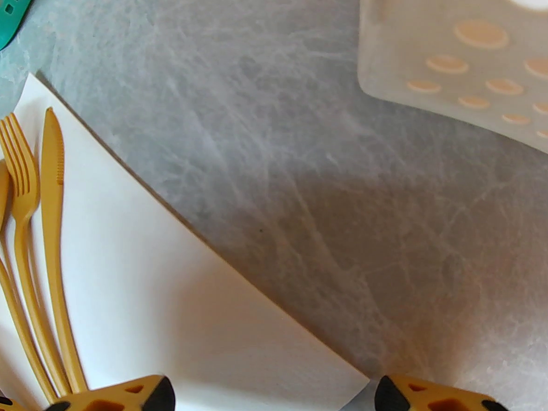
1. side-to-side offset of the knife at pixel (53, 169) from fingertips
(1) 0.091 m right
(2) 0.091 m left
(2) 0.091 m left
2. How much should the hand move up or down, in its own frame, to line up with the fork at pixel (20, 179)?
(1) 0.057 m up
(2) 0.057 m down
(1) 0.057 m up
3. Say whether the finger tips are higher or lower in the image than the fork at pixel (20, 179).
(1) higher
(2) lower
(2) lower
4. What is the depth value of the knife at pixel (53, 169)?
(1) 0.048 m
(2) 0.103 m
(2) 0.103 m
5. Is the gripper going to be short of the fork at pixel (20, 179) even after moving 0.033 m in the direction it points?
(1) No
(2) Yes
(2) Yes
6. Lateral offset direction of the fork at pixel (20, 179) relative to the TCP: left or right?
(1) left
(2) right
(1) left
